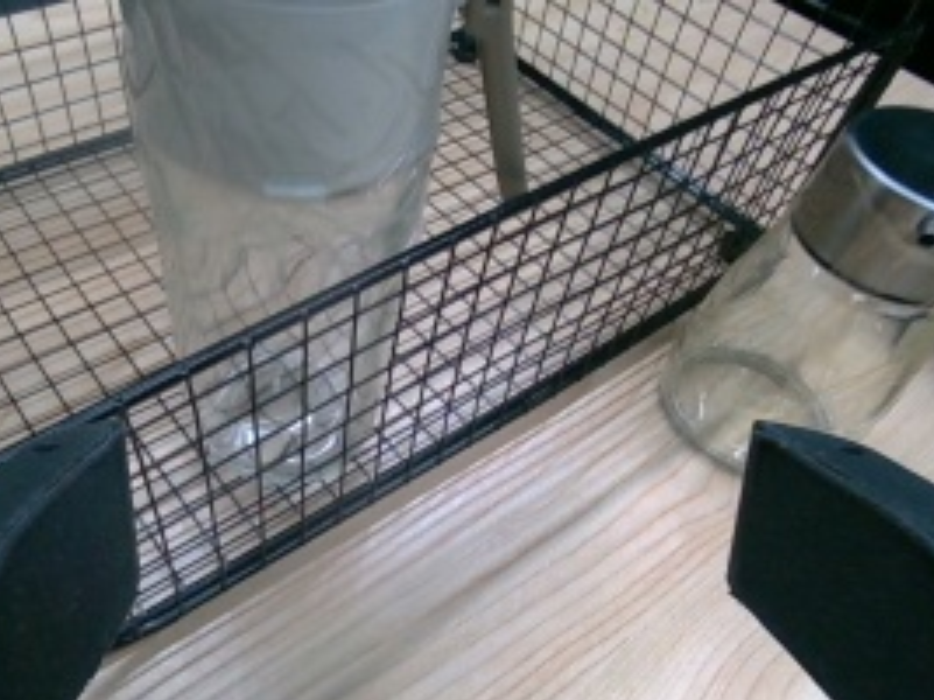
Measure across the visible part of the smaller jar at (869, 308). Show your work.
Real size ≈ 5.5 cm
Edges: (773, 227), (926, 356)
Apparent size = sqrt((926 - 773)^2 + (356 - 227)^2) = 200 px
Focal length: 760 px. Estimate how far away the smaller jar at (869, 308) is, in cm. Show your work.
Depth = focal length * real size / apparent size = 760 * 5.5 / 200 = 20.9 cm
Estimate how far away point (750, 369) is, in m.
0.236
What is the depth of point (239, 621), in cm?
21.5
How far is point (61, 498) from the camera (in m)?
0.071
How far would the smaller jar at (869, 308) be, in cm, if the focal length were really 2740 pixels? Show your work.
Depth = focal length * real size / apparent size = 2740 * 5.5 / 200 = 75.3 cm
